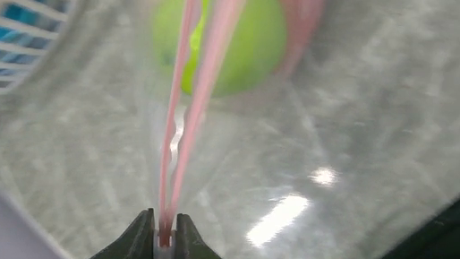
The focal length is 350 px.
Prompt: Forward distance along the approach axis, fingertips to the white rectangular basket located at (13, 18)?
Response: 21.2 centimetres

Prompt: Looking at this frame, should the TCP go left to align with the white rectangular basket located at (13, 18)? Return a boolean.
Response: true

